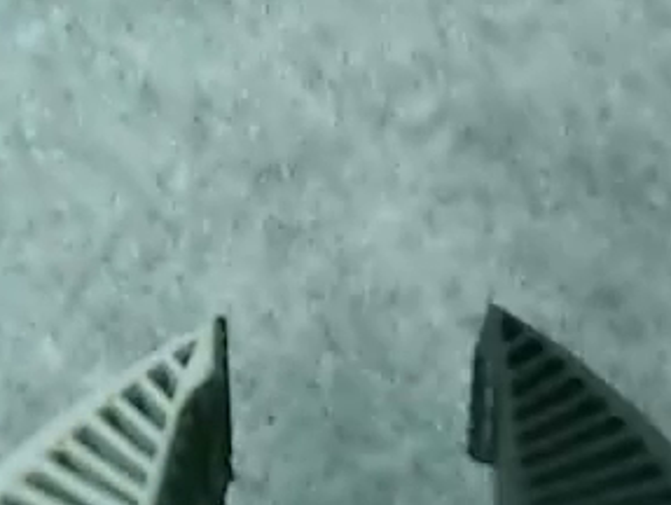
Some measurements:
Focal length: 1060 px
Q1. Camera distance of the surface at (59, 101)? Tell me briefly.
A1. Its depth is about 15.0cm.

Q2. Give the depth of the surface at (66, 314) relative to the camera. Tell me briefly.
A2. Its depth is about 15.0cm.

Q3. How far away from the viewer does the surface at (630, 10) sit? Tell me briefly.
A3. Estimated at 16.3cm.

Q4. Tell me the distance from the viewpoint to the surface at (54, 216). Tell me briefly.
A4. Close to 15.0cm.

